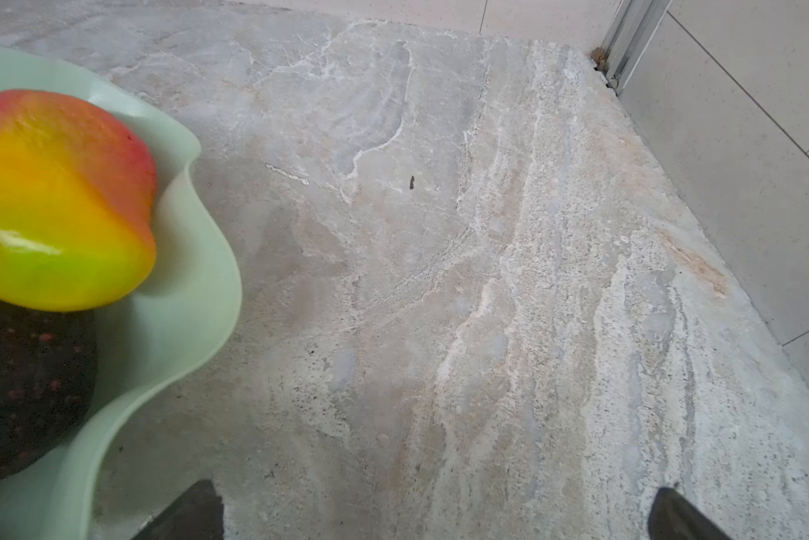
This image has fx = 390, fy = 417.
In the wrist camera image, what side-to-side and up-down translation aligns the tool tip with the fruit bowl seen at (13,526), in millimeters?
=> Shift it 133 mm left and 30 mm down.
How far in front of the tool tip does the fruit bowl seen at (13,526) sit along the approach axis, ignoring sideways offset, in millimeters?
=> About 15 mm.
